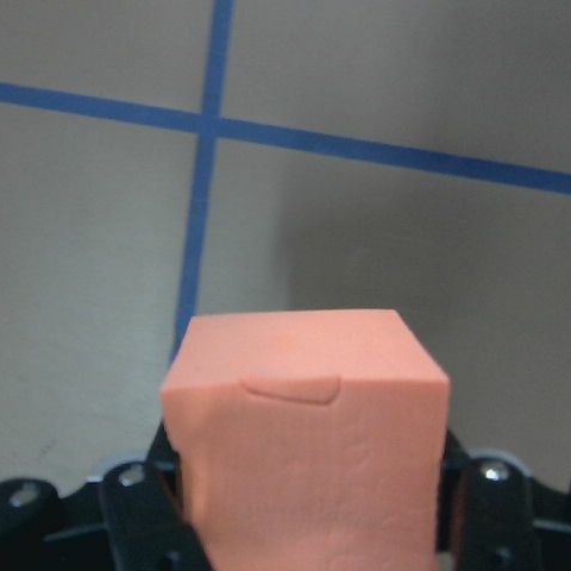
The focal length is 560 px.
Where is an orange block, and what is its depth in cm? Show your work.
Pixel: (305, 416)
Edges: (170, 440), (443, 440)
Span in the image = 443 - 170 = 273 px
True span ~ 5.4 cm
Distance from the camera = focal length * true span / span in the image = 560 * 5.4 / 273 = 11.1 cm
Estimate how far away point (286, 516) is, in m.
0.112
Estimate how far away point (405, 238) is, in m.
0.274
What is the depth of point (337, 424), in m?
0.108
